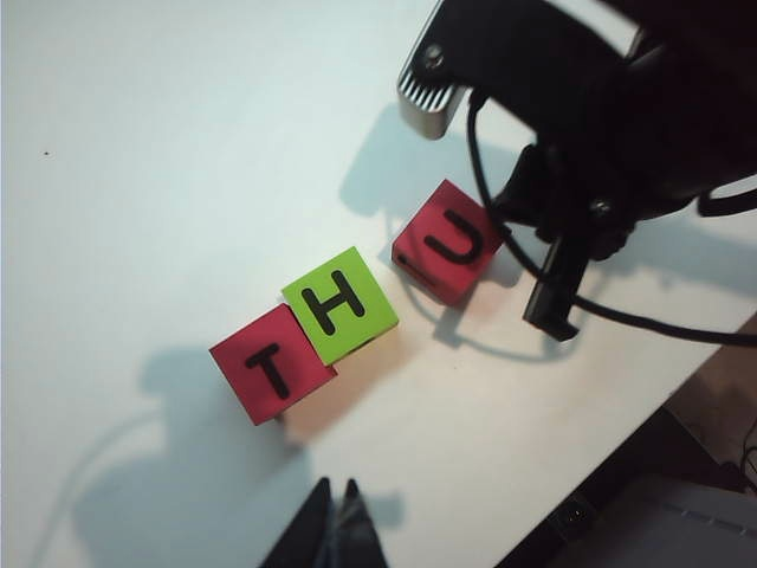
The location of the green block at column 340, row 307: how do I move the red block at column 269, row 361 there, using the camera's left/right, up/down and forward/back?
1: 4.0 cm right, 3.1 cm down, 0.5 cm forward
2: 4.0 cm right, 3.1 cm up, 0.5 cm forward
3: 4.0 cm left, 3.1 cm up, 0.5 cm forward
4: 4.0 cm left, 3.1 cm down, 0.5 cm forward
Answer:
2
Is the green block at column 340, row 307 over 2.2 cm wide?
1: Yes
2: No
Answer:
1
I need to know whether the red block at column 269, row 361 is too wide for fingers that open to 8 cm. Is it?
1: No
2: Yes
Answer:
1
